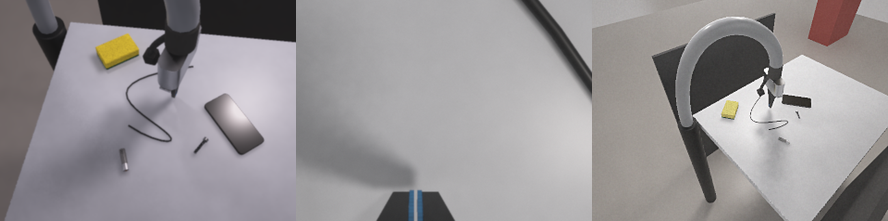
Estimate the distance from the camera to the spot at (514,27).
(A) 12.0 centimetres
(B) 23.3 centimetres
A
Report the depth value at the spot at (486,166).
(A) 5.4 centimetres
(B) 8.4 centimetres
(C) 20.3 centimetres
(D) 13.1 centimetres
D
What depth does the camera see the spot at (558,22) at?
(A) 12.1 centimetres
(B) 26.3 centimetres
(C) 123.6 centimetres
(D) 57.0 centimetres
A
For this image, determine the depth of the spot at (556,55).
(A) 12.4 centimetres
(B) 23.5 centimetres
(C) 6.5 centimetres
(D) 44.6 centimetres
A
Depth estimate for the spot at (513,79), please.
(A) 5.8 centimetres
(B) 8.5 centimetres
(C) 3.9 centimetres
(D) 12.4 centimetres
D
Give the depth of the spot at (520,157) relative to the camera.
(A) 25.3 centimetres
(B) 6.8 centimetres
(C) 13.1 centimetres
C
Quick sanity check: the spot at (435,100) more than 28 centimetres out from the camera?
(A) No
(B) Yes
A
